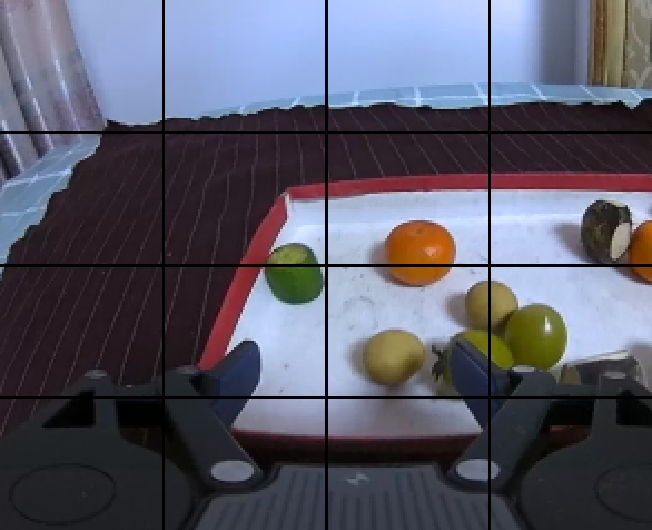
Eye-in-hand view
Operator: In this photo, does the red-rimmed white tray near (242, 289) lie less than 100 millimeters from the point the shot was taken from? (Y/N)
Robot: N
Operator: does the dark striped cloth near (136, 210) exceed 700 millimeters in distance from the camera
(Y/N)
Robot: N
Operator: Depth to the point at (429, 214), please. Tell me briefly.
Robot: Looks like 300 millimeters.
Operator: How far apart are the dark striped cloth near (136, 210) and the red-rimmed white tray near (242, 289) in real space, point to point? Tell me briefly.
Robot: Looks like 229 millimeters.
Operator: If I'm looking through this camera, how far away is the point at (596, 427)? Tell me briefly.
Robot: Somewhere near 63 millimeters.
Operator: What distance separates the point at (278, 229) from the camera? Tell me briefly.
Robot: 292 millimeters.
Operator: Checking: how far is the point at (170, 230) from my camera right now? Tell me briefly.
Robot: That's 362 millimeters.
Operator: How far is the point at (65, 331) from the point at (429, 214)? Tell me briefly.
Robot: Straight line: 295 millimeters.
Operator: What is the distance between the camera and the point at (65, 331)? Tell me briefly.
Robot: I'd say 278 millimeters.
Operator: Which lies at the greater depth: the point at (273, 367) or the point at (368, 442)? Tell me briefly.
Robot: The point at (273, 367) is the more distant one.
